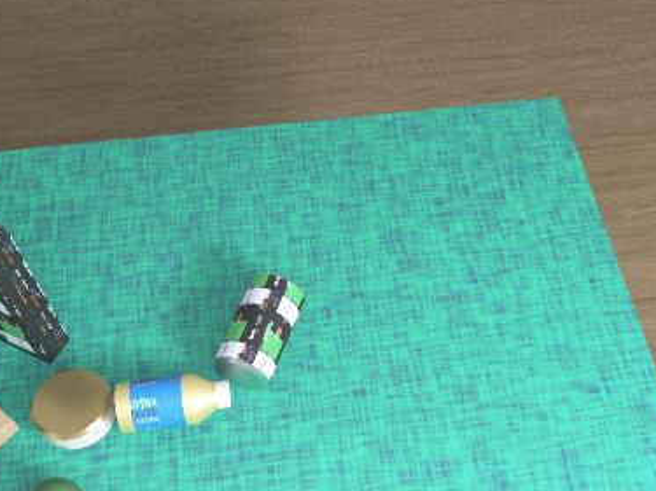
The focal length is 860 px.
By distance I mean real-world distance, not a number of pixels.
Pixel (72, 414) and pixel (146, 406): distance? 82 millimeters
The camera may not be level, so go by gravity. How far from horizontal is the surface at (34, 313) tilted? 90 degrees
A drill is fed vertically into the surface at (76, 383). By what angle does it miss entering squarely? 0 degrees
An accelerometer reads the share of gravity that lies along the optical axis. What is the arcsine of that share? 55 degrees
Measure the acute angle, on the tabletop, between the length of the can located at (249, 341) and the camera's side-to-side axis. 70 degrees
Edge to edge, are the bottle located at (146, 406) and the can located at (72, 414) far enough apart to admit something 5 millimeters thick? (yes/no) yes
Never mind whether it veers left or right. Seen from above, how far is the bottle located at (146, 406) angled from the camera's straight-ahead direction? 84 degrees
